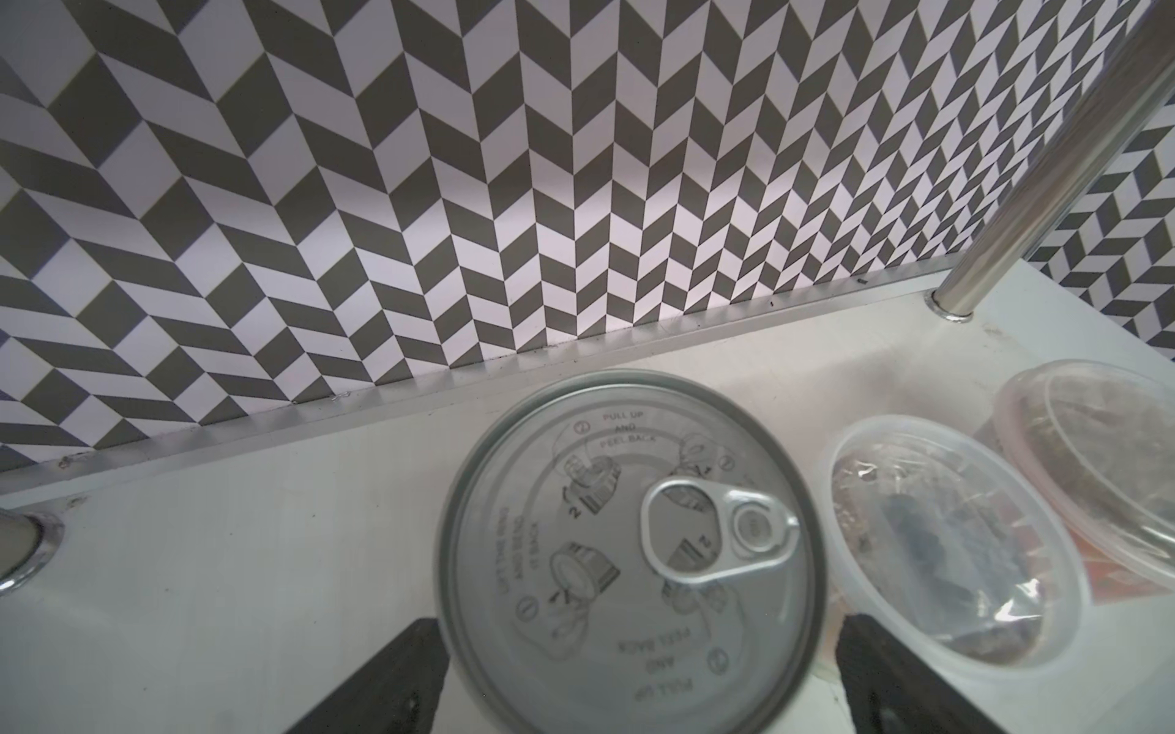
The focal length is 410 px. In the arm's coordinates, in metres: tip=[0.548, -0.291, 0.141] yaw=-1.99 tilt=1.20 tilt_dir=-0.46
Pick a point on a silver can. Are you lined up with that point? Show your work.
Silver can: pixel (679, 633)
Spot straight below the gripper: (611, 668)
Error right in the picture ≈ 0.007 m
Error up in the picture ≈ -0.008 m, after correcting for the viewing angle (in raw pixels, the point is above the landing spot)
Picture right, in the arm's axes = (cos(yaw), sin(yaw)) = (cos(-1.99), sin(-1.99)) = (-0.407, -0.913)
Picture up, in the arm's axes = (-sin(yaw), cos(yaw)) = (0.913, -0.407)
Move = error right × picture right + error up × picture up = 0.007 × (-0.407, -0.913) + (-0.008) × (0.913, -0.407) = (-0.010, -0.003) m
New position = tip + move = (0.548, -0.291) + (-0.010, -0.003) = (0.538, -0.294) m
Distance to move = √((-0.010)² + (-0.003)²) = 0.010 m
Lined up (within 0.02 m)? 0.010 < 0.02, so yes
